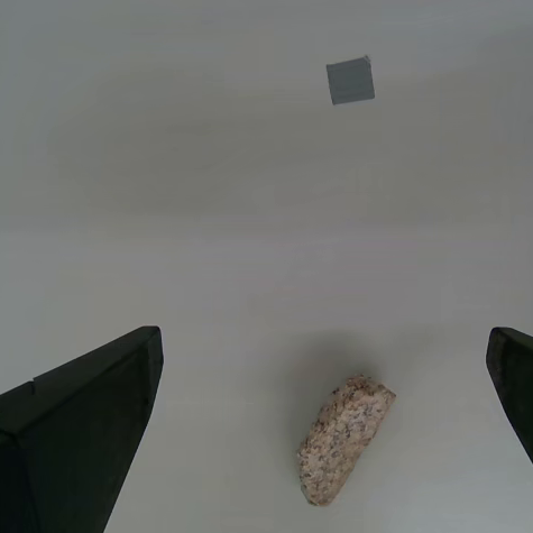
the rock estimated length = 2.3 inches
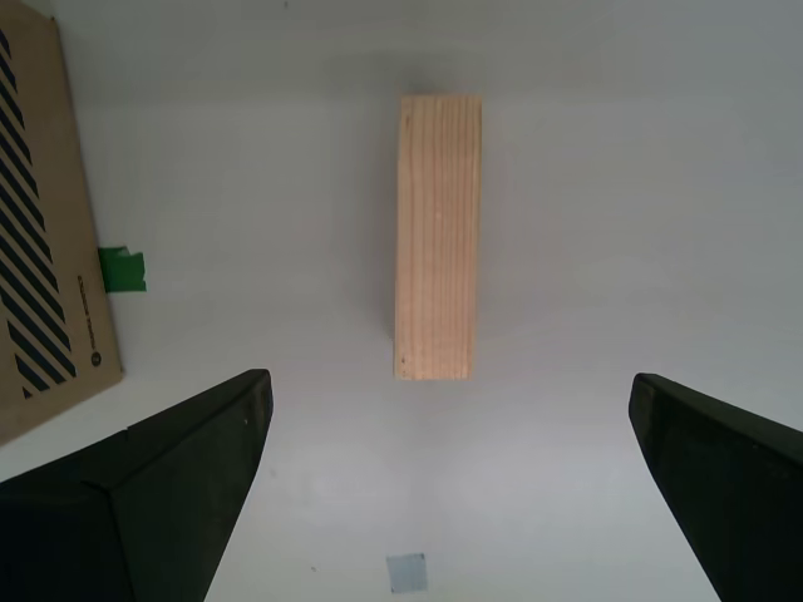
the block at 439,126 estimated length = 4.9 inches
